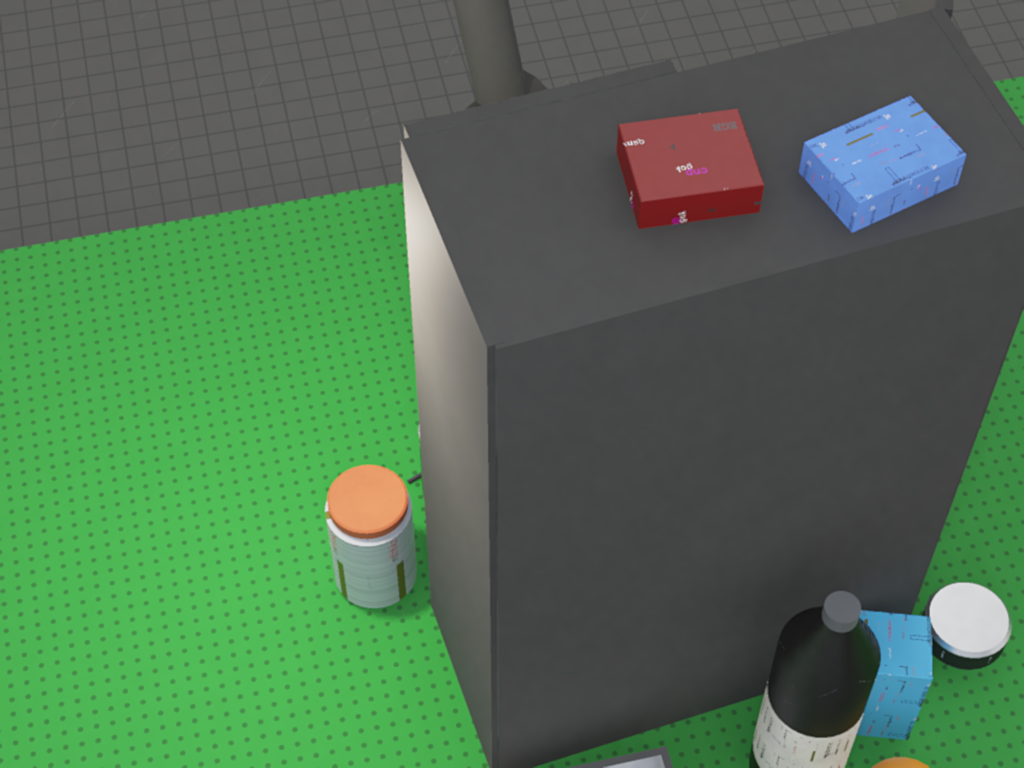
As for the bottle @ (817, 687) and the can @ (967, 625), the farther away is the can.
As for the box @ (881, 163) and the surface at (831, 539), the farther away is the surface at (831, 539).
As for the surface at (601, 470) and the surface at (199, 753), the farther away is the surface at (199, 753).
As for the surface at (488, 421) and the jar @ (371, 536), the farther away is the jar @ (371, 536).
The surface at (424, 484) has a depth from the camera of 1.7 metres.
In camera coordinates, the surface at (757, 669) has a depth of 1.8 metres.
The scene depth at the surface at (717, 589) is 1.6 metres.
